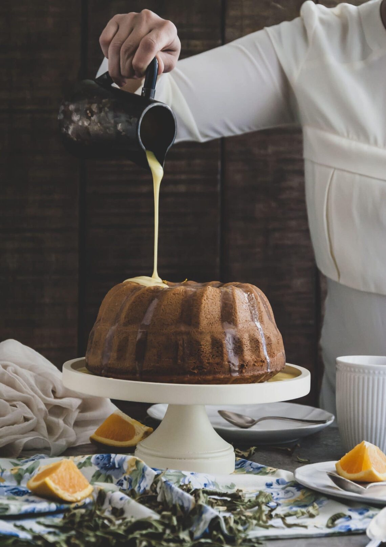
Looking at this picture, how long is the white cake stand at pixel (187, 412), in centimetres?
The overall length of the white cake stand at pixel (187, 412) works out to 26.8 cm.

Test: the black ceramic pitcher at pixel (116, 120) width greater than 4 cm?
Yes

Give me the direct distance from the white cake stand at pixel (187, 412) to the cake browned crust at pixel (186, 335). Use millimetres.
The segment joining the white cake stand at pixel (187, 412) and the cake browned crust at pixel (186, 335) has a length of 89 mm.

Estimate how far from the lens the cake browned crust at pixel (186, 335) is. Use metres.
The distance between the lens and the cake browned crust at pixel (186, 335) is 1.054 m.

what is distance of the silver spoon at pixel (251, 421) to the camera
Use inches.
Looking through the camera, the silver spoon at pixel (251, 421) is about 47.5 in away.

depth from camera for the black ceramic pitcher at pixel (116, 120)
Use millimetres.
The distance between the lens and the black ceramic pitcher at pixel (116, 120) is 1121 mm.

